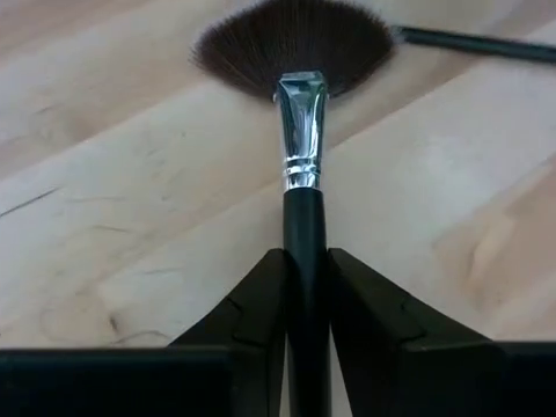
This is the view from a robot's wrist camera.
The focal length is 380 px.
the surface at [258, 256] camera range: 11.6 cm.
measured depth of the surface at [263, 70]: 12.5 cm.
3D dist the surface at [255, 334] to the surface at [349, 163]: 8.1 cm.
the surface at [370, 19] distance from lens: 13.4 cm.
depth to the surface at [176, 131]: 12.9 cm.
measured distance the surface at [176, 131] to the surface at [370, 19]: 8.0 cm.
the surface at [516, 34] range from camera: 15.2 cm.
the surface at [255, 334] depth value: 6.1 cm.
